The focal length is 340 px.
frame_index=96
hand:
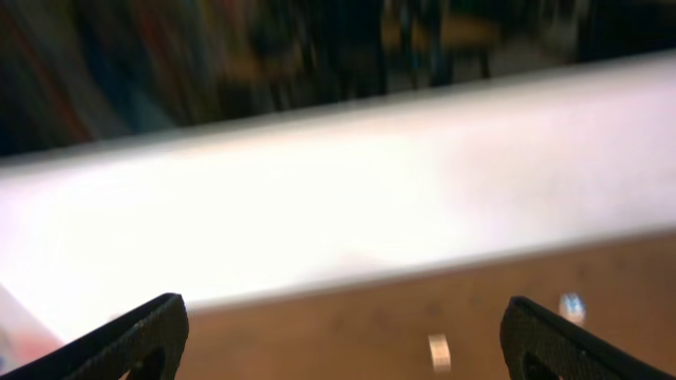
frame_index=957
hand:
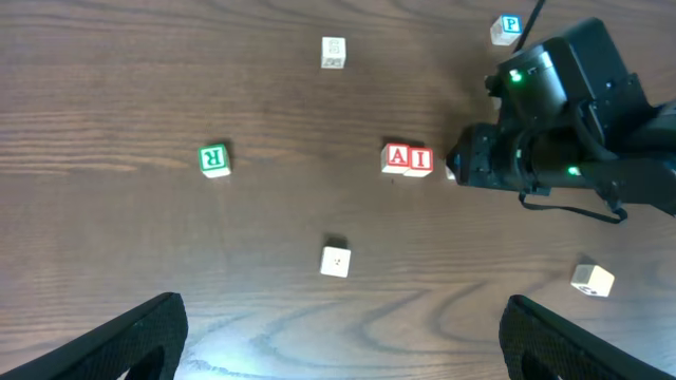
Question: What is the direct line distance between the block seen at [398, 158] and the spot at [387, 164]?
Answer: 1.6 cm

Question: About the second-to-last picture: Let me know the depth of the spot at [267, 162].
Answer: 66.2 cm

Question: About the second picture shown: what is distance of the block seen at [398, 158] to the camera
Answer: 43.3 cm

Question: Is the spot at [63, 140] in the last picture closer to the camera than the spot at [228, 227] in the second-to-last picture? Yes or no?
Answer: yes

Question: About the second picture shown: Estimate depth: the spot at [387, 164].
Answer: 43.2 cm

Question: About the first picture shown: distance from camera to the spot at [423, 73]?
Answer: 59.8 cm

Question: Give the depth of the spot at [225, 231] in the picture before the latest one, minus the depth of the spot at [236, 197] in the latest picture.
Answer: 32.2 cm

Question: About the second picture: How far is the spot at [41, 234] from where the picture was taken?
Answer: 38.7 cm

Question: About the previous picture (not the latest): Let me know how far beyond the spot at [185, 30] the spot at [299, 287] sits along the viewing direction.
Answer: 27.3 cm

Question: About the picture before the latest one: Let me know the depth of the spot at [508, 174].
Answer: 71.1 cm

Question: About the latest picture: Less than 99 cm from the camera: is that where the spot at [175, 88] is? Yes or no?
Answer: yes

